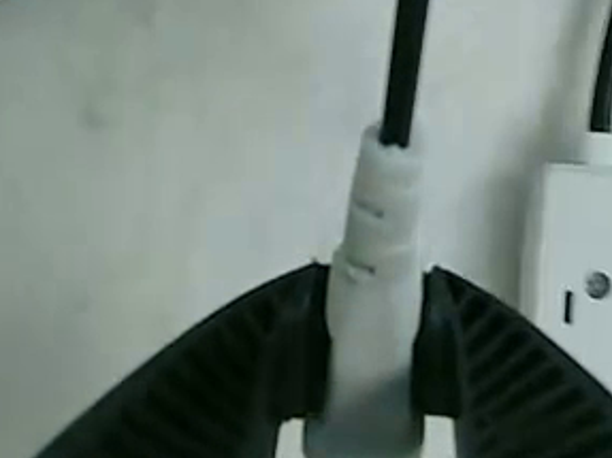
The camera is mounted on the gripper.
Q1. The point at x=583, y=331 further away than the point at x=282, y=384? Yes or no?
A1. yes

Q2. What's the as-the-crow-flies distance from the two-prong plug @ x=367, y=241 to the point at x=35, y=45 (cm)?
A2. 14.2 cm

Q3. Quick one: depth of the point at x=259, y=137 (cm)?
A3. 22.6 cm

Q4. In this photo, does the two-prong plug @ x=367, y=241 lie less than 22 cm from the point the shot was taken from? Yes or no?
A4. yes

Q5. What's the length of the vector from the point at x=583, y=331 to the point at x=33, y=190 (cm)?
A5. 13.0 cm

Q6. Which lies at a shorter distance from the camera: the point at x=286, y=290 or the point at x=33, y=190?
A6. the point at x=286, y=290

